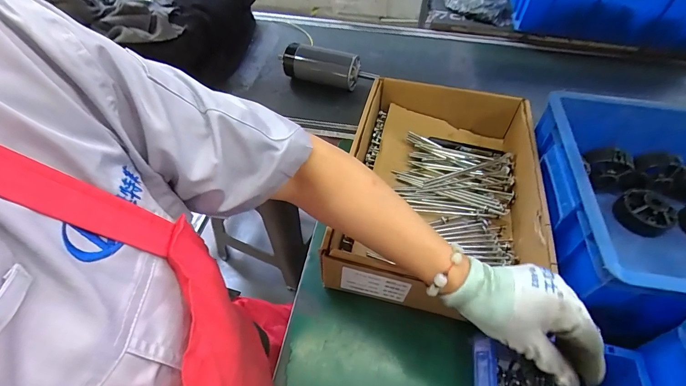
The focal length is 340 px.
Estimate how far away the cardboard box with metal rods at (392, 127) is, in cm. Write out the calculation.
Endpoints: (439, 85), (439, 315)
True span: about 34.7 cm
Span in pixels = 315 - 85 = 230 px
Depth = focal length * true span / span in pixels = 340 * 34.7 / 230 = 51.3 cm
